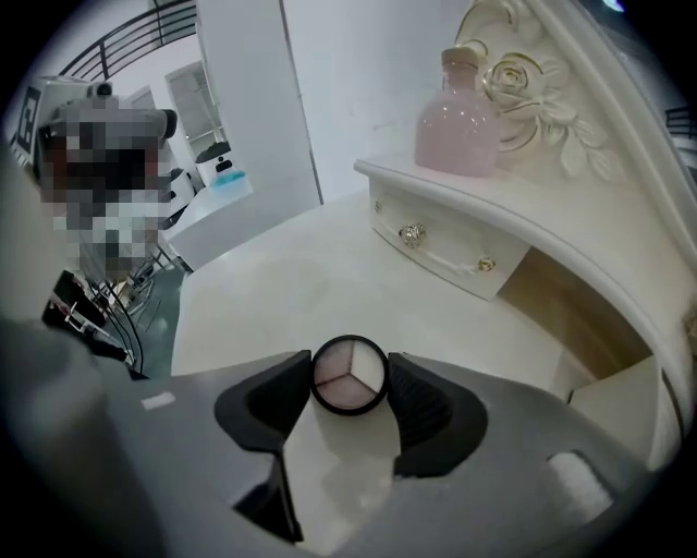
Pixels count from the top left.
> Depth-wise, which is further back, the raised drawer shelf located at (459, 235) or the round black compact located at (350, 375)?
The raised drawer shelf.
